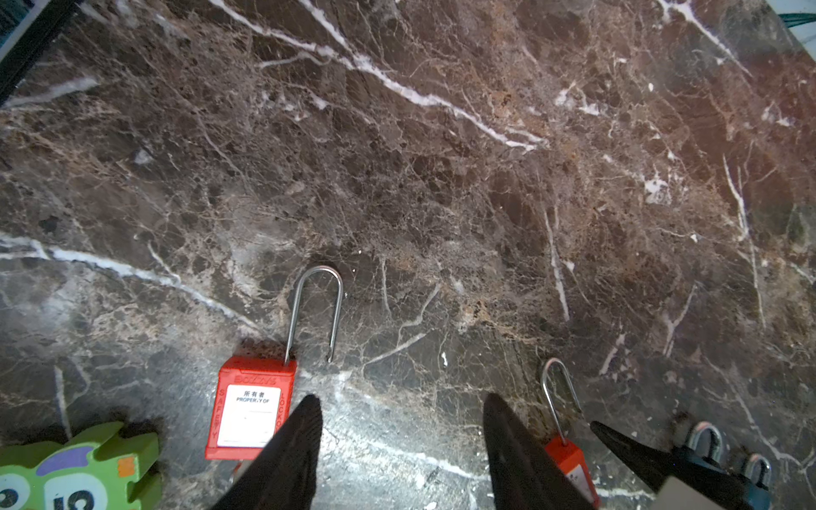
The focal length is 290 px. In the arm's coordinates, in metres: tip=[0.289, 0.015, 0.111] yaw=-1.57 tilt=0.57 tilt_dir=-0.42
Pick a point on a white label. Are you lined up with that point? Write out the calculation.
White label: pixel (250, 406)
Going straight down, the gripper lands at: (358, 335)
Error right in the image ≈ -0.060 m
Error up in the image ≈ -0.028 m
Image right, in the arm's axes = (cos(yaw), sin(yaw)) = (cos(-1.57), sin(-1.57)) = (0.001, -1.000)
Image up, in the arm's axes = (-sin(yaw), cos(yaw)) = (1.000, 0.001)
Move = error right × image right + error up × image up = -0.060 × (0.001, -1.000) + (-0.028) × (1.000, 0.001) = (-0.028, 0.060) m
New position = tip + move = (0.289, 0.015) + (-0.028, 0.060) = (0.261, 0.075) m
Length of the move = √((-0.028)² + 0.060²) = 0.066 m
Lined up (within 0.02 m)? 0.066 ≥ 0.02, so no
